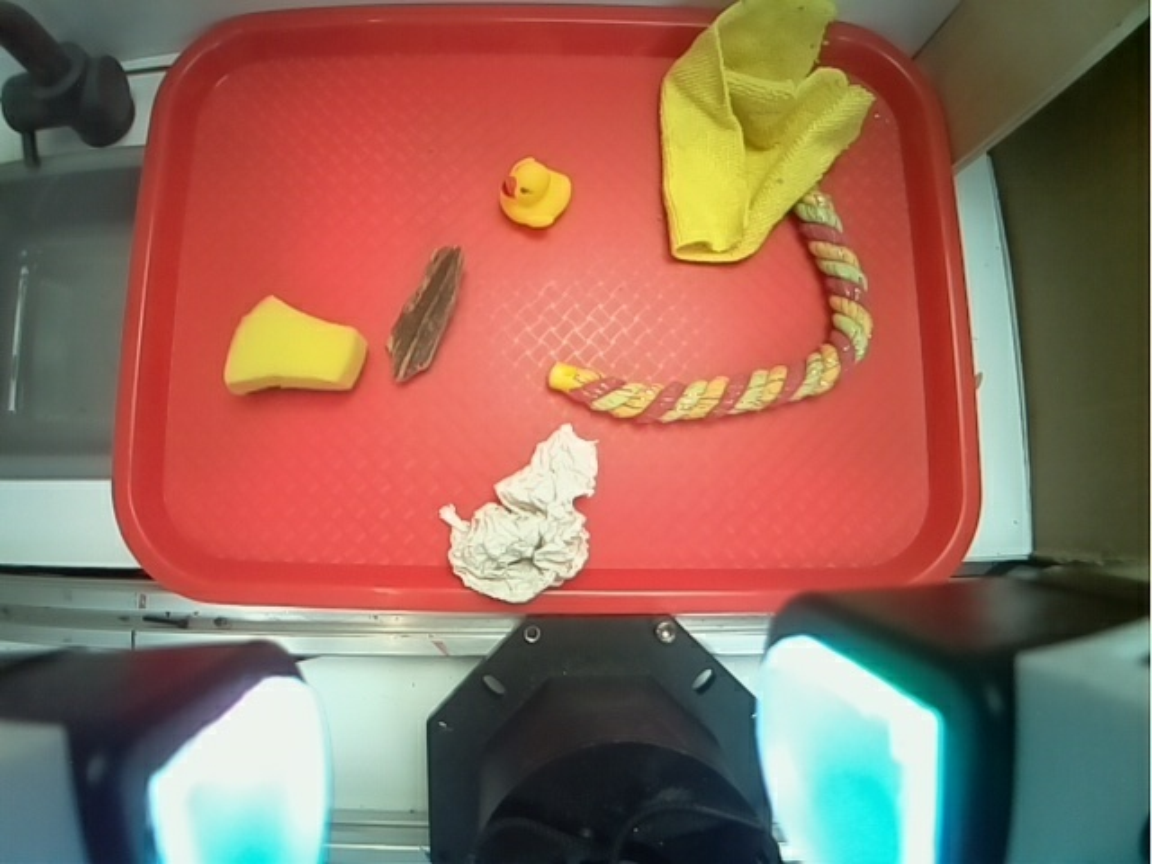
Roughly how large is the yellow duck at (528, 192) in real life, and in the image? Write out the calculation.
Real size ≈ 3.0 cm
Edge pixels: (507, 181), (564, 211)
Size in pixels = √((564 - 507)² + (211 - 181)²) = 64 px
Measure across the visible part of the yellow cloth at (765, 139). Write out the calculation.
Real size ≈ 9.3 cm
Edge pixels: (676, 60), (816, 185)
Size in pixels = √((816 - 676)² + (185 - 60)²) = 188 px
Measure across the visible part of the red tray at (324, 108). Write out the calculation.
Real size ≈ 40.6 cm
Edge pixels: (126, 309), (965, 309)
Size in pixels = 965 - 126 = 839 px
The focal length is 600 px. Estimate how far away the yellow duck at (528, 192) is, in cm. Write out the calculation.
Depth = focal length · real size / size in pixels = 600 · 3.0 / 64 = 28.1 cm
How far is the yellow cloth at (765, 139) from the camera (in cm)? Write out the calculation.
Depth = focal length · real size / size in pixels = 600 · 9.3 / 188 = 29.7 cm
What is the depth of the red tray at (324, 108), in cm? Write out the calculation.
Depth = focal length · real size / size in pixels = 600 · 40.6 / 839 = 29.0 cm
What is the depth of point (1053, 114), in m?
0.270
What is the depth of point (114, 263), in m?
0.291
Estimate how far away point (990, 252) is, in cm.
30.7
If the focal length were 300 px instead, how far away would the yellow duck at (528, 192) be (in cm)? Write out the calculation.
Depth = focal length · real size / size in pixels = 300 · 3.0 / 64 = 14.1 cm
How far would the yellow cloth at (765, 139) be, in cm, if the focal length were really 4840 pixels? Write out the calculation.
Depth = focal length · real size / size in pixels = 4840 · 9.3 / 188 = 239.4 cm
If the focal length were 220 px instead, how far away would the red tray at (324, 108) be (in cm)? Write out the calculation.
Depth = focal length · real size / size in pixels = 220 · 40.6 / 839 = 10.6 cm
